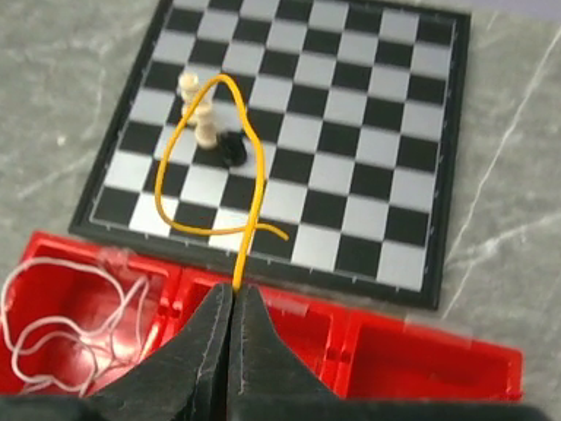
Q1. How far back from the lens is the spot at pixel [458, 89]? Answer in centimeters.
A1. 54.9 cm

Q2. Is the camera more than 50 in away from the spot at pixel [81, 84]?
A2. No

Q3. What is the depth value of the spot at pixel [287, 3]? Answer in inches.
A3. 23.4 in

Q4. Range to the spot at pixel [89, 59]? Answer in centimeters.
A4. 59.1 cm

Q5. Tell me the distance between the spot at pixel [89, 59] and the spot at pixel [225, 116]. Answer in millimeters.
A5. 172 mm

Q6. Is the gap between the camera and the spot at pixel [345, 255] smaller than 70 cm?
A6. Yes

